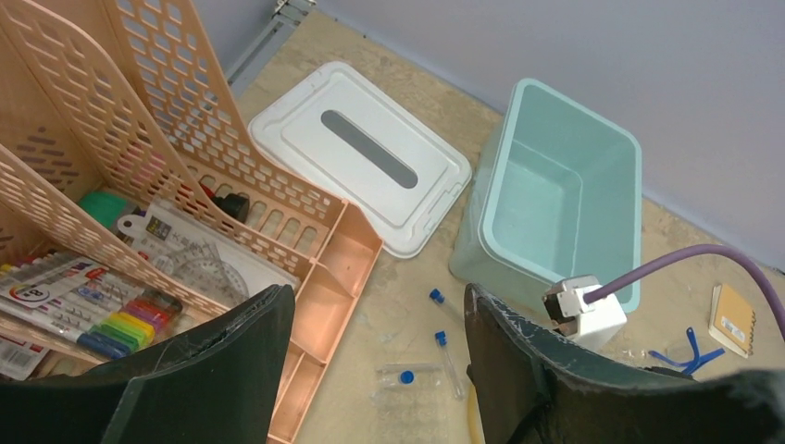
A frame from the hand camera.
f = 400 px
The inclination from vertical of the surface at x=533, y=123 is 3°.
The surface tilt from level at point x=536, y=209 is 1°.
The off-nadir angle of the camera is 30°.
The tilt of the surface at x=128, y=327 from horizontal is 48°.
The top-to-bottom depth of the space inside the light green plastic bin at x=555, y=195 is 14.1 cm.
